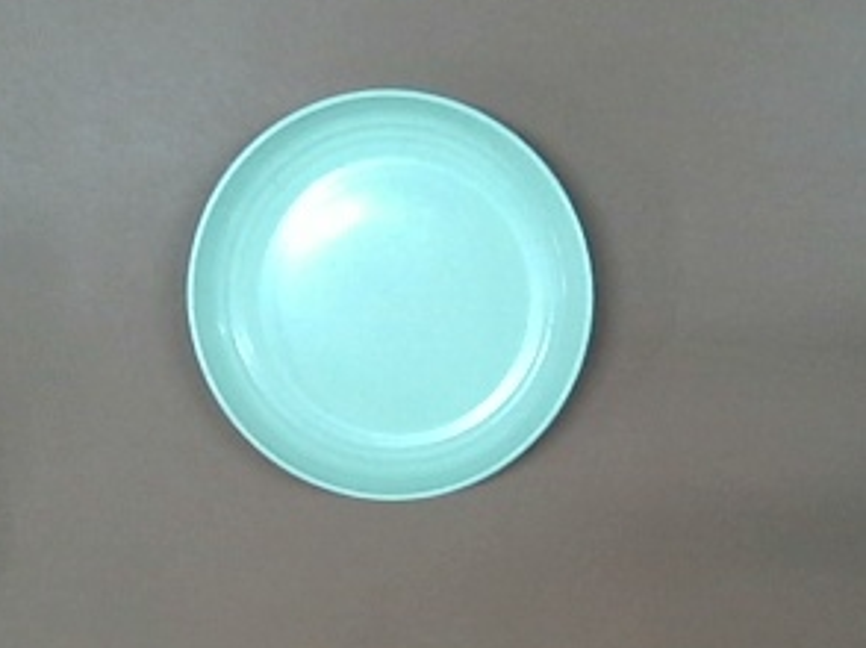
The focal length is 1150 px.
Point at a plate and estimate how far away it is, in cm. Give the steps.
Position in the image: (387, 269)
Edge pixels: (390, 89), (390, 499)
Apparent size = 499 - 89 = 410 px
Actual size ≈ 19.9 cm
Depth = focal length * actual size / apparent size = 1150 * 19.9 / 410 = 55.8 cm
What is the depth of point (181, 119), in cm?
56.6
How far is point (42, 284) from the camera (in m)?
0.59
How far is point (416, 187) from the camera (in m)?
0.56
